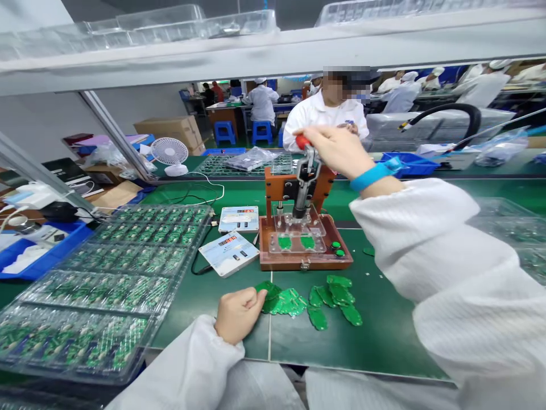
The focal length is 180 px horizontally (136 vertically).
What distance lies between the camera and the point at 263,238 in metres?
0.432

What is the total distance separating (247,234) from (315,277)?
0.220 m

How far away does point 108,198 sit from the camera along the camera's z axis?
2.320 ft

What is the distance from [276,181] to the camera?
0.328 meters

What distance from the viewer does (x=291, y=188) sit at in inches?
13.57

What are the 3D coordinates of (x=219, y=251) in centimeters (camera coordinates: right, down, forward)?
(-13.8, 15.6, 44.1)

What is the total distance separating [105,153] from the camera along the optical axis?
73.6cm

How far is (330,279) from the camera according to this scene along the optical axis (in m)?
0.414

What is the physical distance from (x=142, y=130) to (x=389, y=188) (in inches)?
91.20

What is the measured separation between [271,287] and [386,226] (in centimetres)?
30.0

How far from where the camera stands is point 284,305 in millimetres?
357

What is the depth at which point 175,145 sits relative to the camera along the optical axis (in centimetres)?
76.4

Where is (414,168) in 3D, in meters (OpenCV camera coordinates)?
(0.594, -0.207, 0.824)

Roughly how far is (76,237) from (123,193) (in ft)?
1.228

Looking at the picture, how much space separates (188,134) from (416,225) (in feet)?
7.457

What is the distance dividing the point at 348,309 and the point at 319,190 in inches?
12.20

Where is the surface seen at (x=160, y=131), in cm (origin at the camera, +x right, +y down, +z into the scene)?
(-115.5, -100.9, 171.1)

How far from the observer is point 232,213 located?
1.820ft
